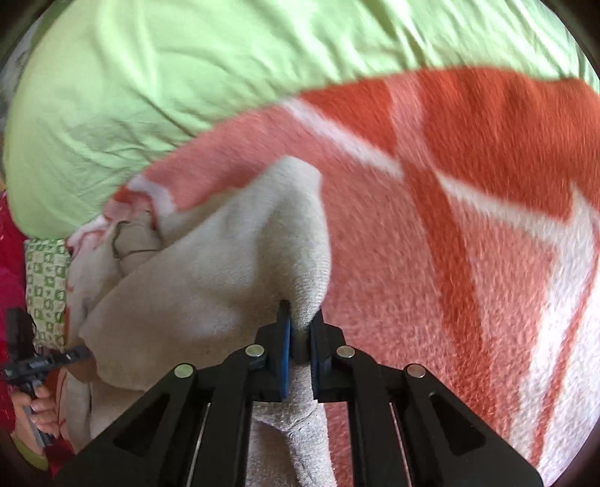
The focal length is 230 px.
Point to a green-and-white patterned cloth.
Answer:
(47, 285)

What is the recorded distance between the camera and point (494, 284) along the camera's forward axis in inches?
3.93

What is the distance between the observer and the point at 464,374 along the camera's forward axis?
0.305 feet

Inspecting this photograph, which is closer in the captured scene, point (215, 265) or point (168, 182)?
point (215, 265)

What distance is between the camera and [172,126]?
198mm

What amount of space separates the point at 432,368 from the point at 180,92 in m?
0.294

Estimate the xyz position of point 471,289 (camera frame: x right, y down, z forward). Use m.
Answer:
(0.103, 0.025, 0.106)

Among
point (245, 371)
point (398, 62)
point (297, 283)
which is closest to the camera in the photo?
point (245, 371)

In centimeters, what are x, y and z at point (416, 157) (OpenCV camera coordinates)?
(9.4, -7.1, 15.6)

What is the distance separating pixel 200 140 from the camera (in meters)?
0.215

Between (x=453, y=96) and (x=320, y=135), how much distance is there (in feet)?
0.428

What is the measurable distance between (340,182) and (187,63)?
17.9 cm

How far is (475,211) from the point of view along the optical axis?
0.119 metres

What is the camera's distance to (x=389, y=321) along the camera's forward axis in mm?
124

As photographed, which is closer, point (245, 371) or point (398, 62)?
point (245, 371)

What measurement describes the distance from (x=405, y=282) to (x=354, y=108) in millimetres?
146

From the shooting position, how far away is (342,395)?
65 millimetres

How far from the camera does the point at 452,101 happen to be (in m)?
0.135
